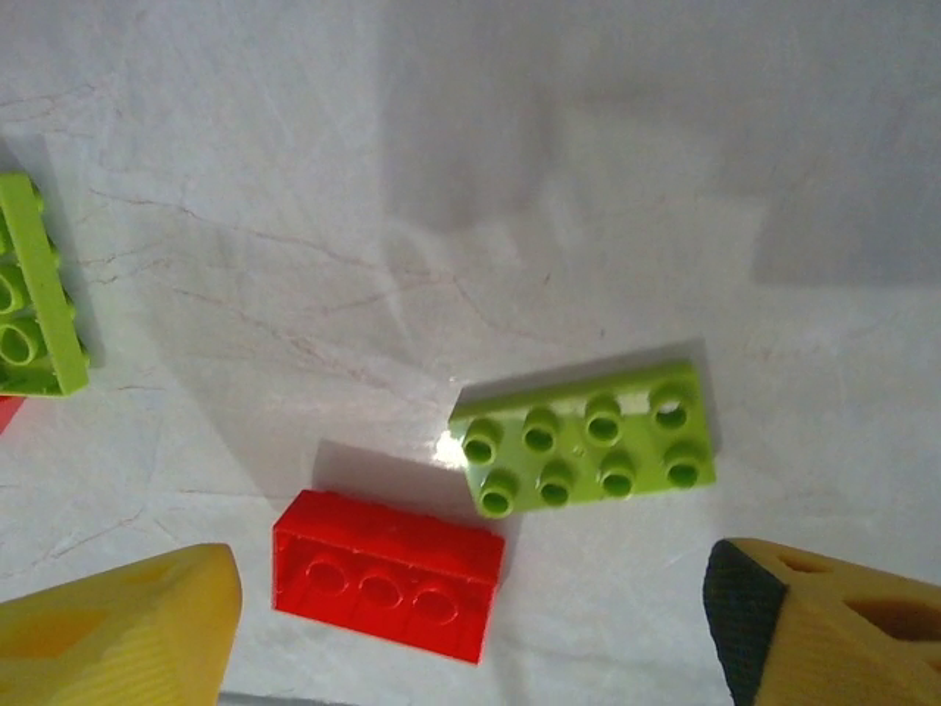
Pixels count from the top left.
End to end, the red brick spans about 6 cm.
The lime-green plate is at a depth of 14 cm.
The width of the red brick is 4 cm.
